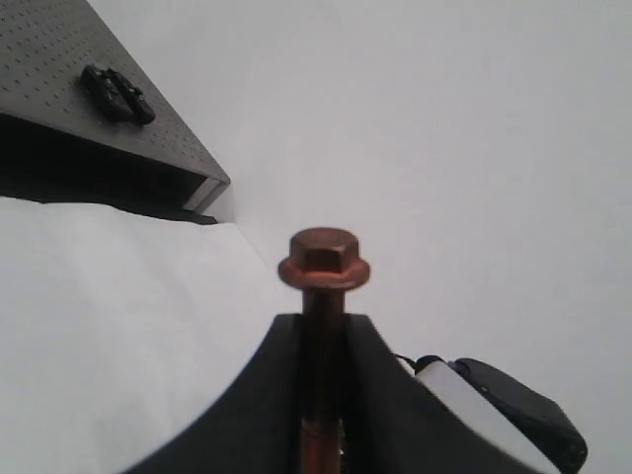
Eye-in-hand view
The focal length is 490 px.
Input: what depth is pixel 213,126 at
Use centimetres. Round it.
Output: The range from the camera to pixel 213,126 is 90 cm.
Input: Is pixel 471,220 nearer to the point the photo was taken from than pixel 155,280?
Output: no
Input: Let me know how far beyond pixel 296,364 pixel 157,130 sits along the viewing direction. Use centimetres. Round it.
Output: Relative to pixel 296,364, pixel 157,130 is further back by 67 cm.
